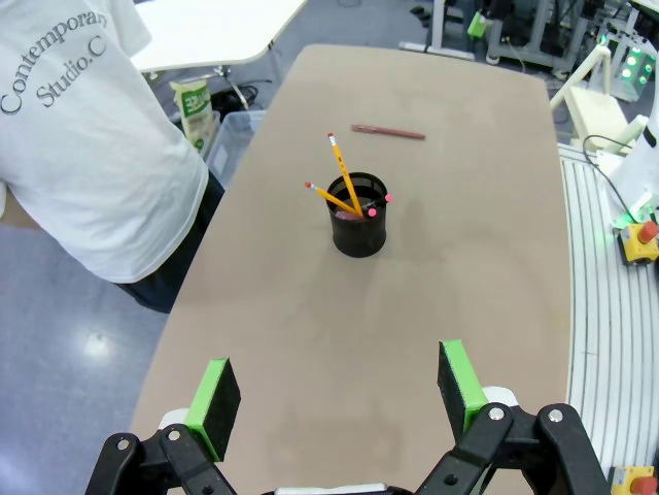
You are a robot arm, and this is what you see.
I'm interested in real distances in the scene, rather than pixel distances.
As the crow flies, the spot at pixel (467, 252) to the spot at pixel (266, 270) is 0.311 m.
As the crow flies, the spot at pixel (41, 376) to the spot at pixel (305, 272) is 1.857 m.
As the crow flies, the spot at pixel (441, 274) to the spot at pixel (280, 387) is 0.280 m.
The nearer to the camera, of the spot at pixel (41, 376) and the spot at pixel (266, 270), is the spot at pixel (266, 270).
Ranking the spot at pixel (280, 387) and the spot at pixel (305, 272) by depth, the farther comes out as the spot at pixel (305, 272).
